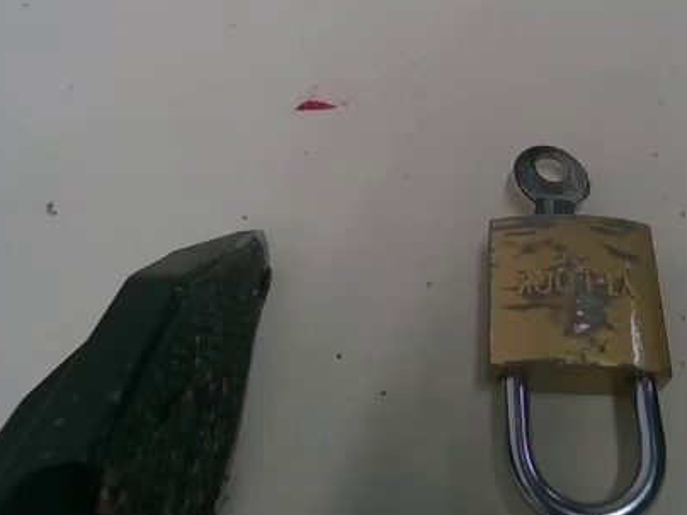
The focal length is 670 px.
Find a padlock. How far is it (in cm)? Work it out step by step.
Location: (579, 327)
Edge pixels: (490, 338), (665, 338)
Size in the image = 665 - 490 = 175 px
Real size ≈ 2.3 cm
Depth = focal length · real size / size in the image = 670 · 2.3 / 175 = 8.8 cm
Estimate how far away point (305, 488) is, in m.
0.087
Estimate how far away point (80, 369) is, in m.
0.063
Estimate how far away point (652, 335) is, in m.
0.089
